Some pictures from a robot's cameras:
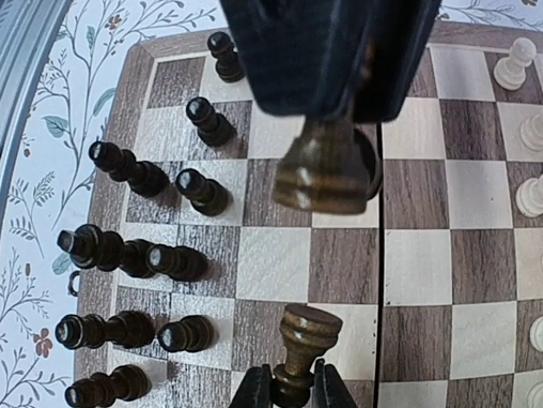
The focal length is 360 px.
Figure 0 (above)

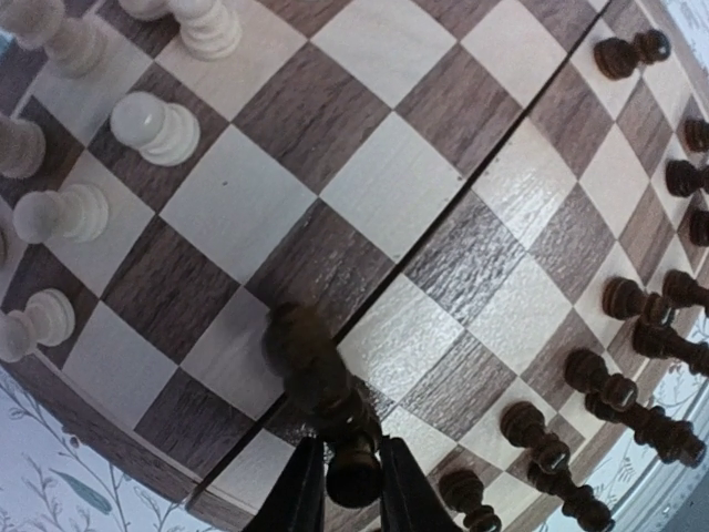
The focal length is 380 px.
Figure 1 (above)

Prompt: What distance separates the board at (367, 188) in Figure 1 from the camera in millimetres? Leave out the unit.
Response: 97

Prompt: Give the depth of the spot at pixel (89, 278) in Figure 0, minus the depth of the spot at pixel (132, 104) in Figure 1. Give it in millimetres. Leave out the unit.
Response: 103

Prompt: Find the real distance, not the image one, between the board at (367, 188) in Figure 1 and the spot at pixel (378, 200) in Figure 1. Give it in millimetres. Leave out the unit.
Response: 4

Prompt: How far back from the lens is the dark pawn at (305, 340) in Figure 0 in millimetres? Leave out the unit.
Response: 85

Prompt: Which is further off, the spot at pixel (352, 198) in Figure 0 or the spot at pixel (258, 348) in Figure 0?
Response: spot at pixel (258, 348) in Figure 0

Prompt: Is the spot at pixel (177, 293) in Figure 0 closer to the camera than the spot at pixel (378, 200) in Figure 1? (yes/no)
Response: no

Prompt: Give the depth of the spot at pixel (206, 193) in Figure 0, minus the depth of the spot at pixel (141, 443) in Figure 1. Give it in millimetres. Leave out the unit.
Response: 43

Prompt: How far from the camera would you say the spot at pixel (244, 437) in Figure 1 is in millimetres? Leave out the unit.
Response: 102

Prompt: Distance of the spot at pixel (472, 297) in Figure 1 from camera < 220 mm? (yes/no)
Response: yes

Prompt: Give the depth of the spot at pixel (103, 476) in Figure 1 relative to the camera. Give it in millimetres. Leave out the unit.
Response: 124

